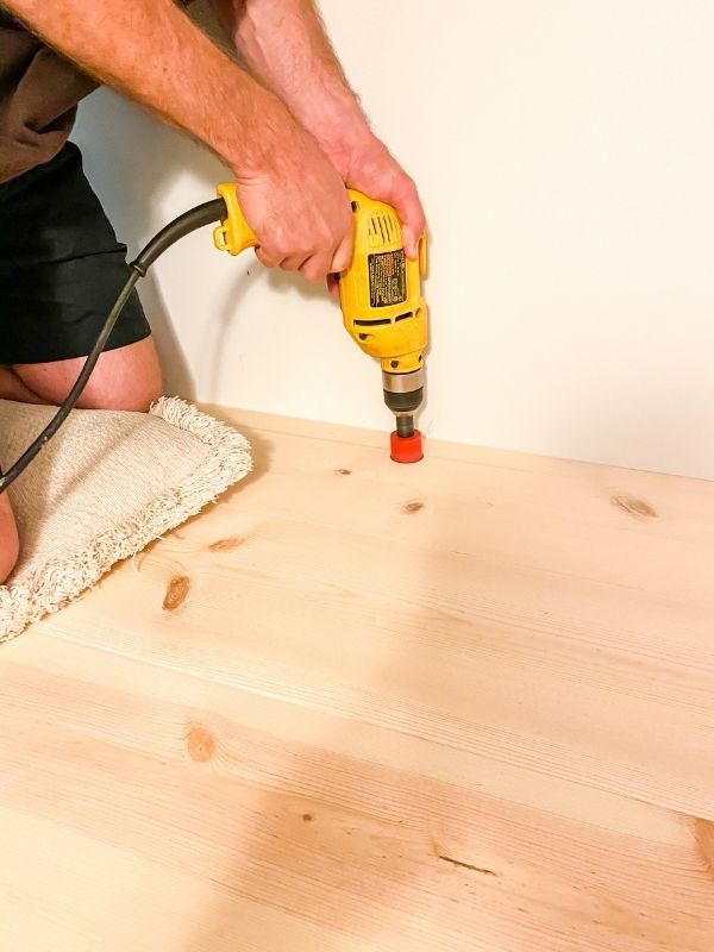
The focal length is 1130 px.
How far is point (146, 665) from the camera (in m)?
1.021
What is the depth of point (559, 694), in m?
0.966
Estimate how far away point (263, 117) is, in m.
1.001
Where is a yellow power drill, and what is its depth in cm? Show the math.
Pixel: (370, 304)
Opposite edges: (232, 185), (423, 453)
Size in pixels = √((423 − 232)² + (453 − 185)²) = 329 px
Real size ≈ 33.0 cm
Distance from the camera = focal length × real size ÷ size in pixels = 1130 × 33.0 ÷ 329 = 113.3 cm
